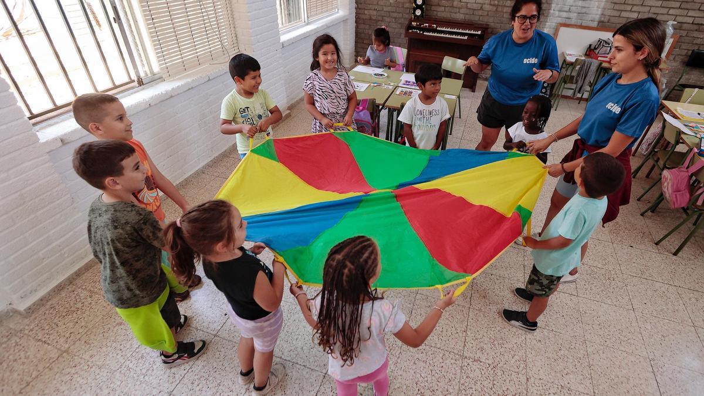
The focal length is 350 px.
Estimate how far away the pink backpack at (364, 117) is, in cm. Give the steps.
Opposite edges: (363, 98), (367, 134)
True span ≈ 34.3 cm
Apparent span = √((367 − 363)² + (134 − 98)²) = 36 px
Distance = focal length × true span / apparent span = 350 × 34.3 / 36 = 333.5 cm
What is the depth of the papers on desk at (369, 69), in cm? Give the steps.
Opposite edges: (354, 67), (381, 71)
True span ≈ 33.3 cm
Apparent span = √((381 − 354)² + (71 − 67)²) = 27 px
Distance = focal length × true span / apparent span = 350 × 33.3 / 27 = 431.7 cm
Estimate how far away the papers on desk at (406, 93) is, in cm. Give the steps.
Opposite edges: (394, 90), (418, 94)
True span ≈ 24.1 cm
Apparent span = √((418 − 394)² + (94 − 90)²) = 24 px
Distance = focal length × true span / apparent span = 350 × 24.1 / 24 = 351.5 cm
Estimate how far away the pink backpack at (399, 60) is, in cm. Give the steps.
Opposite edges: (399, 46), (398, 70)
True span ≈ 32.3 cm
Apparent span = √((399 − 398)² + (70 − 46)²) = 24 px
Distance = focal length × true span / apparent span = 350 × 32.3 / 24 = 471.0 cm
